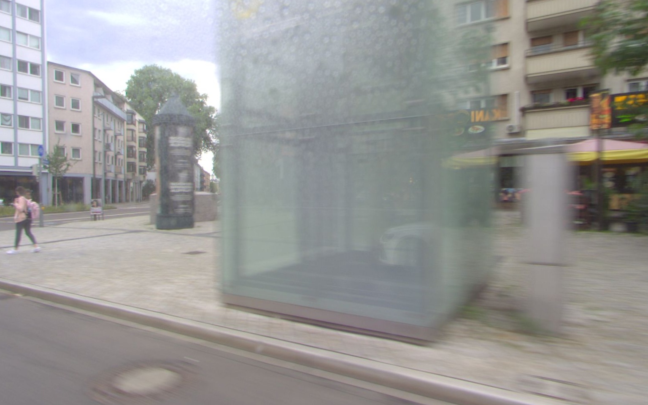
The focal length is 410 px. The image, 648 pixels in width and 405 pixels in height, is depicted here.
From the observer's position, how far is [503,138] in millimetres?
23575

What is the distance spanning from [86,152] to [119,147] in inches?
536

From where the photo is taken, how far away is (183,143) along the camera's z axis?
16567 mm

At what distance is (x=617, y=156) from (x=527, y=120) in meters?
7.37

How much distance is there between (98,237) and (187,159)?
441 cm

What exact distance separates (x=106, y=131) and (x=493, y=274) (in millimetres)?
60454

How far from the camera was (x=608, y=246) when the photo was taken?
10572 mm

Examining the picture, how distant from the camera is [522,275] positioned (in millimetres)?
7564

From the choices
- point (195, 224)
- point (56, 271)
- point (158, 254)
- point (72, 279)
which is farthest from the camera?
point (195, 224)

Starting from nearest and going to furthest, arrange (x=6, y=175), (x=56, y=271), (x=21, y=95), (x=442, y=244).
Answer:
(x=442, y=244) < (x=56, y=271) < (x=21, y=95) < (x=6, y=175)

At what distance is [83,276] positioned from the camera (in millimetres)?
7552

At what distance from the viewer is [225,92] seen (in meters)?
5.23

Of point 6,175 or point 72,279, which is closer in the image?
point 72,279

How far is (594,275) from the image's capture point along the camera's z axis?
24.9 feet

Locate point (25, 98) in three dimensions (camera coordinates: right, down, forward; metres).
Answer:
(-32.13, -10.83, 44.21)

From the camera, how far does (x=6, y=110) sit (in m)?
42.3

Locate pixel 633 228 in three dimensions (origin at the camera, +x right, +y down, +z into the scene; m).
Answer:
(9.38, 0.74, 12.66)

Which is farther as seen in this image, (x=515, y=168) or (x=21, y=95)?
(x=21, y=95)

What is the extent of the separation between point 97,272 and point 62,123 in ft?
172

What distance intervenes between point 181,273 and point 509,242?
8579 mm

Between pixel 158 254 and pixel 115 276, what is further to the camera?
pixel 158 254

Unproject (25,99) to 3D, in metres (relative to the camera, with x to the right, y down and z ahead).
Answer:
(-31.85, -10.55, 43.84)

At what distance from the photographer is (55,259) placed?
9475 millimetres
